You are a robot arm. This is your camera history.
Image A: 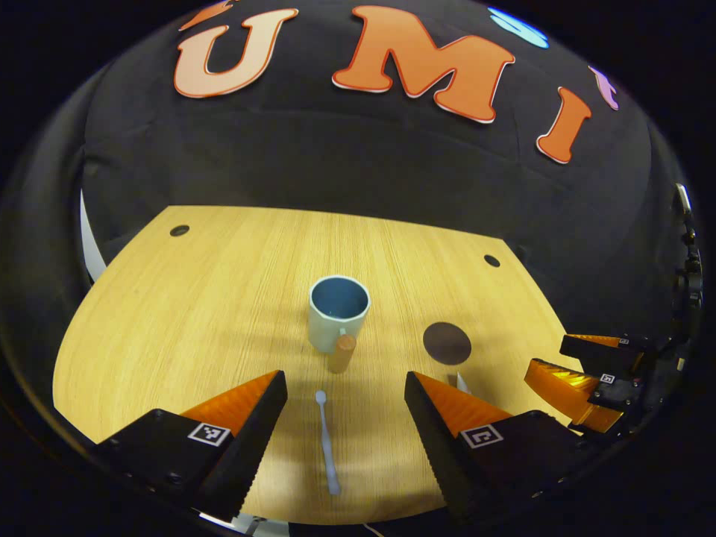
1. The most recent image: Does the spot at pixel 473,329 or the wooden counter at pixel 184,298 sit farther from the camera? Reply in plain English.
Comparing the wooden counter at pixel 184,298 and the spot at pixel 473,329, the more distant object is the spot at pixel 473,329.
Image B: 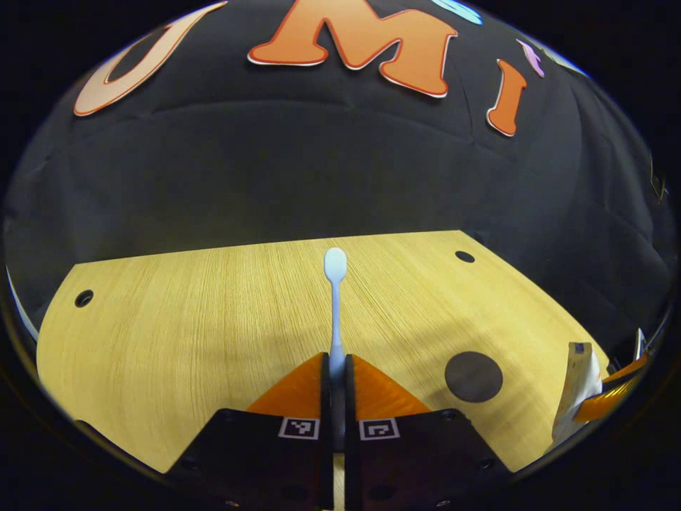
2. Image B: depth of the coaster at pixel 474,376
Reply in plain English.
The camera sees the coaster at pixel 474,376 at a depth of 22.3 cm.
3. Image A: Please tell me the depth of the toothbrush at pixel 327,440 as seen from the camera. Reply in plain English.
The scene depth at the toothbrush at pixel 327,440 is 21.2 cm.
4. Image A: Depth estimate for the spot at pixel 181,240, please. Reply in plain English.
The distance between the lens and the spot at pixel 181,240 is 43.8 cm.
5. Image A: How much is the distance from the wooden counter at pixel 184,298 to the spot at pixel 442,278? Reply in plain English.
The distance separating the wooden counter at pixel 184,298 and the spot at pixel 442,278 is roughly 51.3 cm.
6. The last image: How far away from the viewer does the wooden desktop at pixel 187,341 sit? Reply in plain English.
The wooden desktop at pixel 187,341 lies at roughly 21.6 cm from the camera.
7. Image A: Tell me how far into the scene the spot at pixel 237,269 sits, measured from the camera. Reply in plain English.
The spot at pixel 237,269 has a depth from the camera of 41.1 cm.
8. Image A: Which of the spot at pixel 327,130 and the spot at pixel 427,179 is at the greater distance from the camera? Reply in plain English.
Checking the spot at pixel 327,130 against the spot at pixel 427,179, the farther from the camera turns out to be the spot at pixel 427,179.
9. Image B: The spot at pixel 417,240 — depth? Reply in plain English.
The z-distance from the camera to the spot at pixel 417,240 is 54.4 cm.
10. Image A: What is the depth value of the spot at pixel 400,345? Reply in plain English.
The spot at pixel 400,345 appears at a camera distance of 34.8 cm.
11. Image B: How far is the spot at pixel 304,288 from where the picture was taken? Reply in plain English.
Measured from the camera, the spot at pixel 304,288 is 34.8 cm away.
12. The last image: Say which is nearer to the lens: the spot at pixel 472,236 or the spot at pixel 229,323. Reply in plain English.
Checking the spot at pixel 472,236 against the spot at pixel 229,323, the one with less depth is the spot at pixel 229,323.
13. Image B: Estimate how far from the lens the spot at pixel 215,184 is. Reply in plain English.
Looking through the camera, the spot at pixel 215,184 is about 31.9 cm away.
